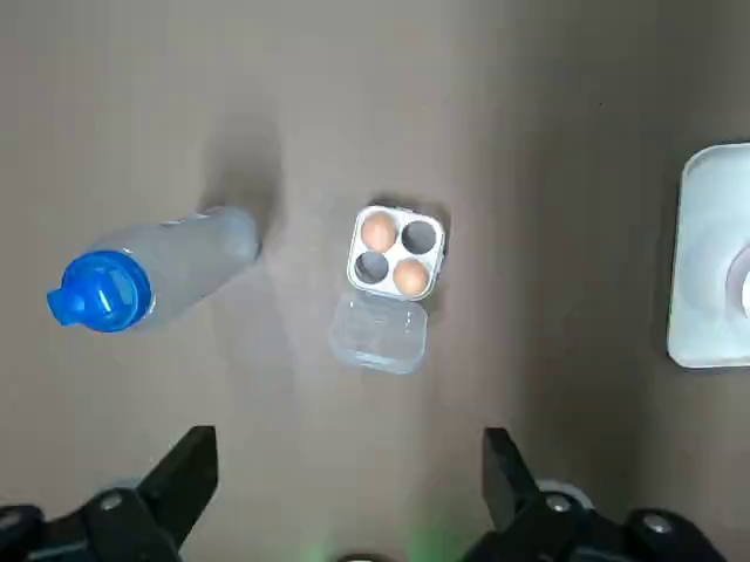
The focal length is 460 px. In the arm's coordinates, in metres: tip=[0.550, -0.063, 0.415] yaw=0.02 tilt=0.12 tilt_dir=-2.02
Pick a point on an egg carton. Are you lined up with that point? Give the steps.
Egg carton: at (397, 251)
Where the gripper would land: (392, 254)
Offset right in the image ≈ 0.006 m
Offset up in the image ≈ 0.004 m
Image right, in the arm's axes = (cos(yaw), sin(yaw)) = (cos(0.02), sin(0.02)) = (1.000, 0.020)
Image up, in the arm's axes = (-sin(yaw), cos(yaw)) = (-0.020, 1.000)
Move = offset right * image right + offset up * image up = 0.006 * (1.000, 0.020) + 0.004 * (-0.020, 1.000) = (0.006, 0.004) m
Target = tip + move = (0.550, -0.063) + (0.006, 0.004) = (0.556, -0.059) m
Length of the move = sqrt(0.006^2 + 0.004^2) = 0.007 m
Lined up (within 0.02 m)? 0.007 < 0.02, so yes
